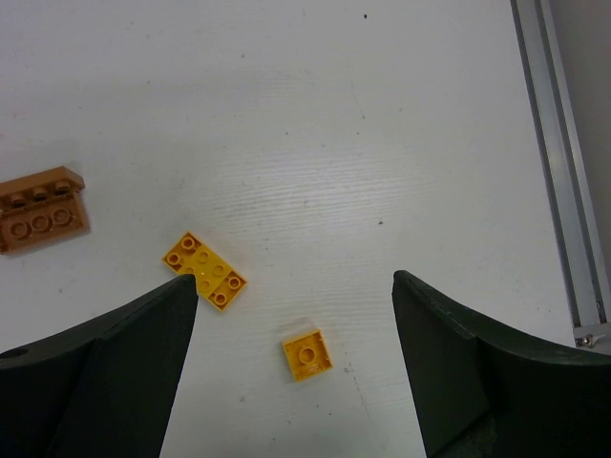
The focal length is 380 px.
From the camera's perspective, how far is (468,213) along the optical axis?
1.159 ft

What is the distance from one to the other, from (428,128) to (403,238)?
0.110 metres

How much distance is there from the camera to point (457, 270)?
34.4cm

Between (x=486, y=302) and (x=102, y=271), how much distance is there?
333 mm

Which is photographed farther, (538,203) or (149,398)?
(538,203)

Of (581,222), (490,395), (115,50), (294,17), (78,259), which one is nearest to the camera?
(490,395)

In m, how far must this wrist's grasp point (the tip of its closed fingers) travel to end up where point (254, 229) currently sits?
0.180

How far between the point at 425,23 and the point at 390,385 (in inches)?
13.72

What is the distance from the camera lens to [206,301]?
0.310 m

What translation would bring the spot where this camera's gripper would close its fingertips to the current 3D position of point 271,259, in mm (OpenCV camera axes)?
(-25, 4, 173)

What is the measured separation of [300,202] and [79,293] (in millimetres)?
193

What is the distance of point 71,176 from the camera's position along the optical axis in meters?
0.286

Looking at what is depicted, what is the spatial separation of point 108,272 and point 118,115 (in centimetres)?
13.3

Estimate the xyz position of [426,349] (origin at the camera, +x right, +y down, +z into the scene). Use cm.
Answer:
(3.4, 3.3, 10.7)

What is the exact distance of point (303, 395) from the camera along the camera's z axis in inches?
12.22

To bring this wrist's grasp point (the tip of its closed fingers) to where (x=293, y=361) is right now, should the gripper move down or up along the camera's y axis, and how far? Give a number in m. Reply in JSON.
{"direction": "down", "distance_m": 0.083}

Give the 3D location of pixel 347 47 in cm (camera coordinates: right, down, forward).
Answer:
(3.8, -17.7, 35.9)

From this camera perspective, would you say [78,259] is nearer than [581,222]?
Yes

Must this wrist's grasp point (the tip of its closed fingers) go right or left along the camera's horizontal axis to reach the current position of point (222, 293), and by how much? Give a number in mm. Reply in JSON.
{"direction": "left", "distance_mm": 60}

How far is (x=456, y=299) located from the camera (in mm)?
340

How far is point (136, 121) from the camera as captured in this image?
321 millimetres

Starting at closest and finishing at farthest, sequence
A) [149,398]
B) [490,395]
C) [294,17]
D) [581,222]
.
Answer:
[490,395]
[149,398]
[294,17]
[581,222]

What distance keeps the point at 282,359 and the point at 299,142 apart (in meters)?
0.188

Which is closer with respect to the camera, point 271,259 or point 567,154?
point 271,259

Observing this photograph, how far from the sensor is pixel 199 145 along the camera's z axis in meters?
0.326

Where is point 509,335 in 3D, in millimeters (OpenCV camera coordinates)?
(45, 23, 83)

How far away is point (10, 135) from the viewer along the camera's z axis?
0.306 metres
